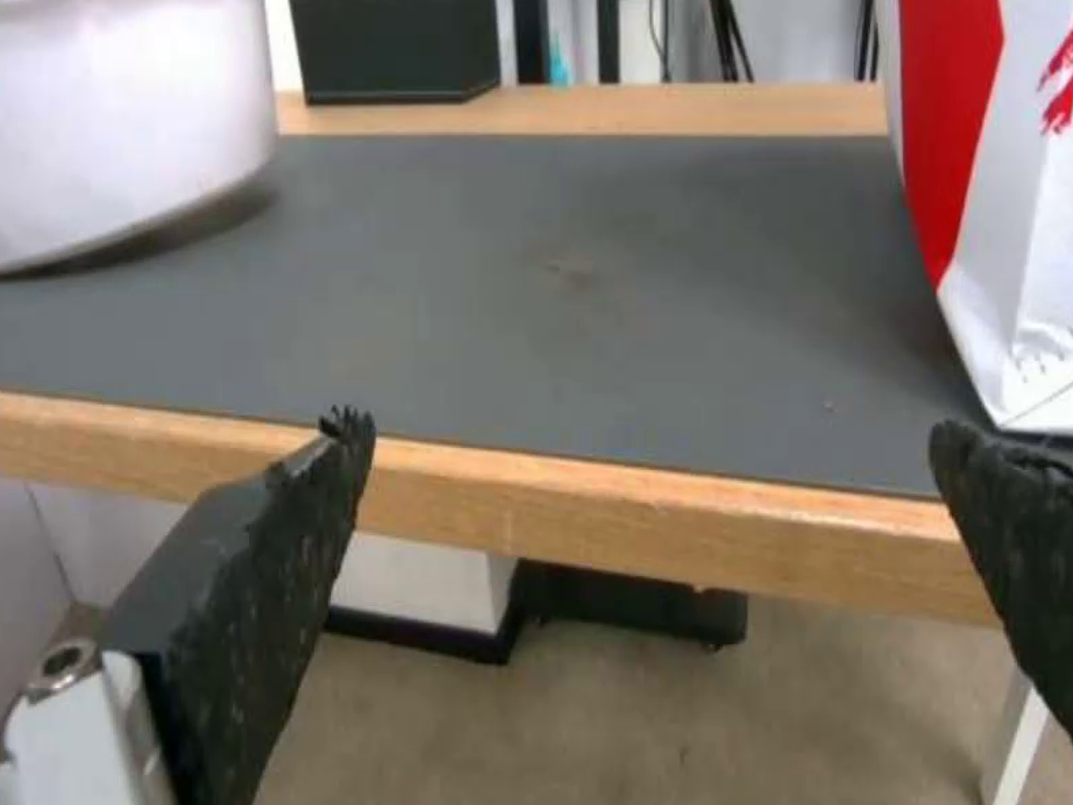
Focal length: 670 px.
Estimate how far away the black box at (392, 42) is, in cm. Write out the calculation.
Physical span ≈ 22.2 cm
Edge pixels: (297, 48), (496, 36)
Apparent span = √((496 - 297)² + (48 - 36)²) = 199 px
Depth = focal length · physical span / apparent span = 670 · 22.2 / 199 = 74.7 cm
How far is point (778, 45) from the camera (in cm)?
279.5
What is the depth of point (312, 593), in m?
0.102
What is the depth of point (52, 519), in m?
1.280
